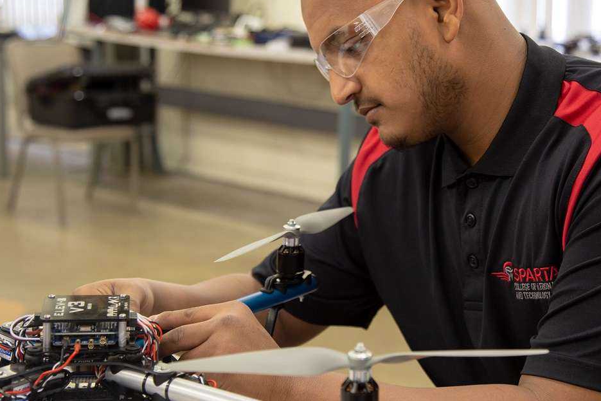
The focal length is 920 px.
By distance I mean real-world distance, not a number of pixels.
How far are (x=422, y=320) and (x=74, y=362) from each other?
1.85ft

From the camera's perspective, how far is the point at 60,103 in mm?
4773

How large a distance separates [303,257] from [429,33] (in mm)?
336

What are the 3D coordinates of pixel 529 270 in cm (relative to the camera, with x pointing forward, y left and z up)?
(110, -28, -8)

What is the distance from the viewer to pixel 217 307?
107 cm

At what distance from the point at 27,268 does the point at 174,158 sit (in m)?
2.46

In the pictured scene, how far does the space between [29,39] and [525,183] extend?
500 cm

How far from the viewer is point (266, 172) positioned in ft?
19.1

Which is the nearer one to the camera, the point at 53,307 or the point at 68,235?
the point at 53,307

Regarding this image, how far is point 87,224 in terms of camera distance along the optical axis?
189 inches

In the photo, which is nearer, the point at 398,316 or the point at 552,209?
the point at 552,209

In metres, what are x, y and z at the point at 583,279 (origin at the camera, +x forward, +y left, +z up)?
(0.96, -0.30, -0.08)

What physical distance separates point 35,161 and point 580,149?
5996mm

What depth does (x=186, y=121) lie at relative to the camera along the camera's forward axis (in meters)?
6.26

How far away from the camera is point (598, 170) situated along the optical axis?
102 centimetres

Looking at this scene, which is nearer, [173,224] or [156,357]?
[156,357]

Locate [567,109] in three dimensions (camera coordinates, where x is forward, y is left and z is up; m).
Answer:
(1.14, -0.33, 0.11)

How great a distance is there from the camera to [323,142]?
5.43 m

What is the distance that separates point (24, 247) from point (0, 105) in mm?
1852

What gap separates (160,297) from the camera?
4.25ft

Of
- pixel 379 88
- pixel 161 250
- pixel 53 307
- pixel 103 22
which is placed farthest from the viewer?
pixel 103 22

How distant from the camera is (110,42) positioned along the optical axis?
5.88m

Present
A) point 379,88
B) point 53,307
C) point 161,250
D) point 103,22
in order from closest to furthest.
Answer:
point 53,307, point 379,88, point 161,250, point 103,22
